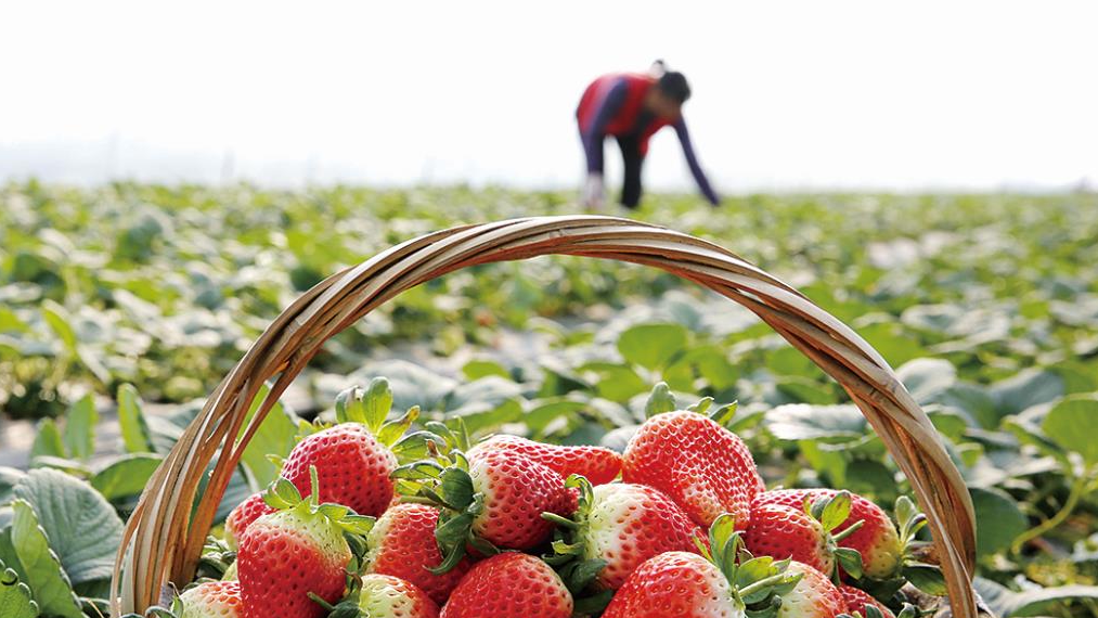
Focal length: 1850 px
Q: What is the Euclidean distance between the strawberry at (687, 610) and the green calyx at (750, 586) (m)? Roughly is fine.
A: ~0.02 m
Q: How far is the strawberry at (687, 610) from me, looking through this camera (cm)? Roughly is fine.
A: About 44 cm from the camera.
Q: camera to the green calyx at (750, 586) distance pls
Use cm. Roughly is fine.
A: Around 45 cm.
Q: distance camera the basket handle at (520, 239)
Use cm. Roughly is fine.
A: Approximately 47 cm.
